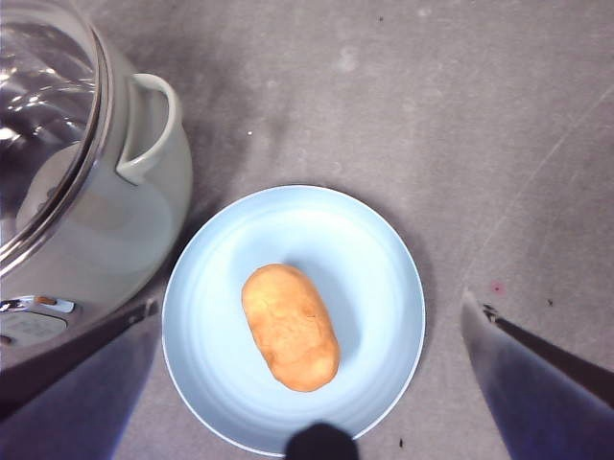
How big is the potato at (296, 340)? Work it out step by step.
Physical size ≈ 9.0 cm
Edges: (267, 265), (315, 389)
Size in the image = √((315 - 267)² + (389 - 265)²) = 133 px
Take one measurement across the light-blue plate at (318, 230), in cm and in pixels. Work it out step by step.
Physical size ≈ 18.2 cm
Edges: (262, 190), (316, 421)
Size in the image = √((316 - 262)² + (421 - 190)²) = 237 px
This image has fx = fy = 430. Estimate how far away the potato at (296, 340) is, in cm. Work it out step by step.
Depth = focal length × physical size / size in the image = 430 × 9.0 / 133 = 29.1 cm
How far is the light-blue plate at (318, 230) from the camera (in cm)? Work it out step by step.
Depth = focal length × physical size / size in the image = 430 × 18.2 / 237 = 33.0 cm
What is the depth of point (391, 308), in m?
0.33
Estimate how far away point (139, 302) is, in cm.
36.9
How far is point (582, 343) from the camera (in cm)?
30.7
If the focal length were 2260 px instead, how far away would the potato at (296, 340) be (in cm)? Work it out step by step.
Depth = focal length × physical size / size in the image = 2260 × 9.0 / 133 = 152.9 cm
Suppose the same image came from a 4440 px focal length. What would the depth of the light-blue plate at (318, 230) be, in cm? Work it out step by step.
Depth = focal length × physical size / size in the image = 4440 × 18.2 / 237 = 341.0 cm
